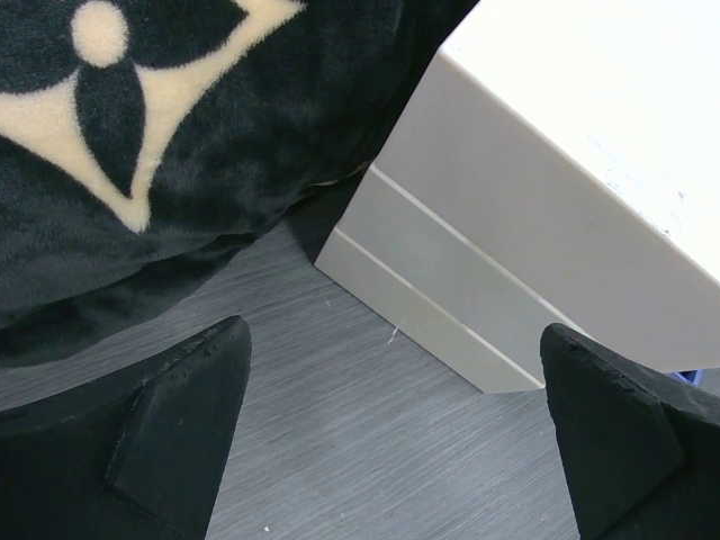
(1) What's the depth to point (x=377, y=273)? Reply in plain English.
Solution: Maybe 31.3 centimeters.
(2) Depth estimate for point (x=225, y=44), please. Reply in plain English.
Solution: Roughly 20.3 centimeters from the viewpoint.
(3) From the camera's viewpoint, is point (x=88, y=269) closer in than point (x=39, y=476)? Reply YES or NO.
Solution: NO
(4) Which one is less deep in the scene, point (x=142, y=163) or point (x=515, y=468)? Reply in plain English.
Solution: Point (x=142, y=163) is nearer the lens.
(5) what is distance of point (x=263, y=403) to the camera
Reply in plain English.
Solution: Somewhere near 33.6 centimeters.
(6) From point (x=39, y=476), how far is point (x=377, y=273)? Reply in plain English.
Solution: Close to 25.5 centimeters.
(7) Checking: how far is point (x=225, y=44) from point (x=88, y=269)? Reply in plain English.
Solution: Estimated: 13.2 centimeters.
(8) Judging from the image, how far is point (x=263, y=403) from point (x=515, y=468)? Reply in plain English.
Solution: The distance is about 19.9 centimeters.
